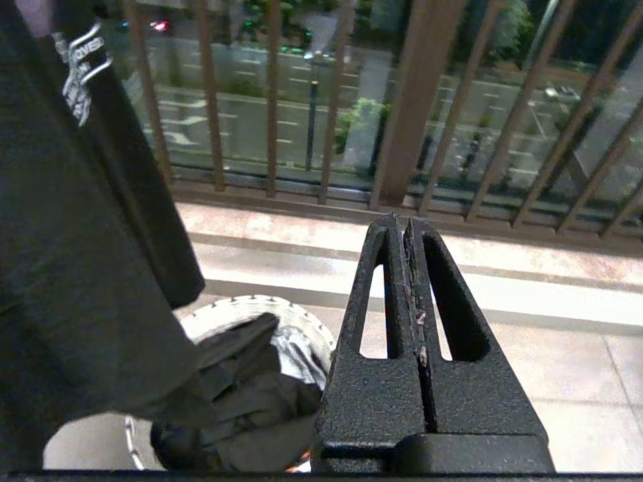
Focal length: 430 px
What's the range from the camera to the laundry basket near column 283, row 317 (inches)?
35.4in.

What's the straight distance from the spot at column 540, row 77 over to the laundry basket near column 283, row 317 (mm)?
712mm.

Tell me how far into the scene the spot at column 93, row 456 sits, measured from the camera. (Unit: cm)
99.1cm.

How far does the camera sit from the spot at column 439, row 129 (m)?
0.968m.

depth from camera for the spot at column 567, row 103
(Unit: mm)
874mm.

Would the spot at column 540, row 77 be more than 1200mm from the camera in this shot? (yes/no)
No.

